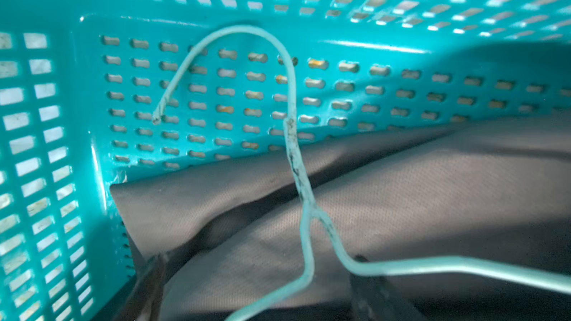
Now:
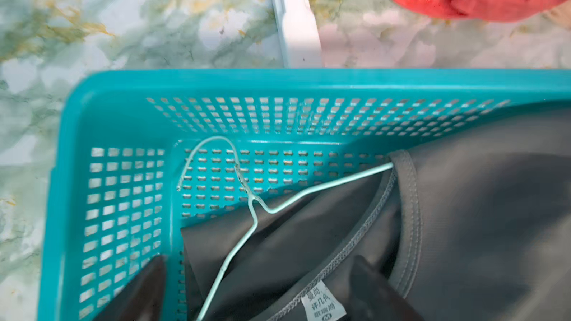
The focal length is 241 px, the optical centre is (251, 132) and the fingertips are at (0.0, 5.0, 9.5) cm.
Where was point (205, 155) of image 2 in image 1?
[146, 54]
